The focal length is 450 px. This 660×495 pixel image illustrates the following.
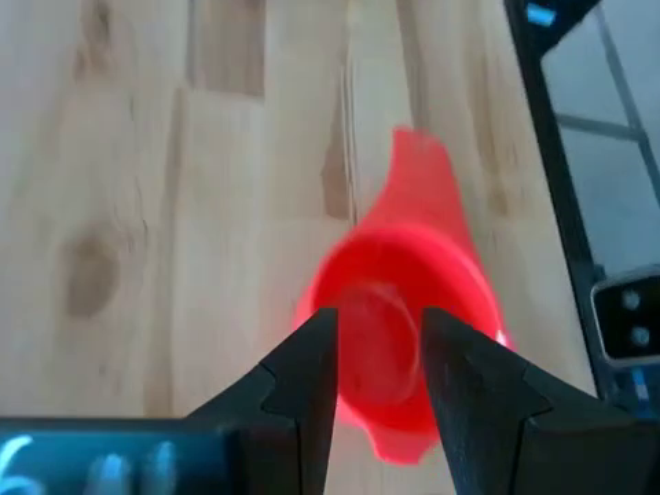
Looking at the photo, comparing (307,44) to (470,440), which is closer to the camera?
(470,440)

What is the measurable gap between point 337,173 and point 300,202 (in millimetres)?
28

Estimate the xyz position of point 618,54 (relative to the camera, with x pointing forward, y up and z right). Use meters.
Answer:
(1.925, 0.858, 1.280)

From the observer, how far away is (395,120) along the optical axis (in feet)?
0.86

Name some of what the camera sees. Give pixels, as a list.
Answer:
- red cup [385, 330]

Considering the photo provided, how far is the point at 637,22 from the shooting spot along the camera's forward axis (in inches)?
81.92

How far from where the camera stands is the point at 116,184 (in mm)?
197

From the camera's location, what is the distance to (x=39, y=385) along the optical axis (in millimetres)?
162

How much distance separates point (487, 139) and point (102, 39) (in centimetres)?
22.3

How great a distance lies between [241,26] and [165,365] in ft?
0.61

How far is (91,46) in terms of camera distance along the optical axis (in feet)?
0.71

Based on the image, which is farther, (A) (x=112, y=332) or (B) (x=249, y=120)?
(B) (x=249, y=120)

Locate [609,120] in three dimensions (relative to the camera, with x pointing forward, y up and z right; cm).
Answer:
(174.1, 51.0, 112.3)

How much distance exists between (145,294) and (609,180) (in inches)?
71.57

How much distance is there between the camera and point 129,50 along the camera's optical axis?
0.733 ft

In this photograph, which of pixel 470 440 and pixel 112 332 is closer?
pixel 470 440

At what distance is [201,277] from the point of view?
7.64 inches

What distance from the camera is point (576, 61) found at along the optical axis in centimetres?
184.2
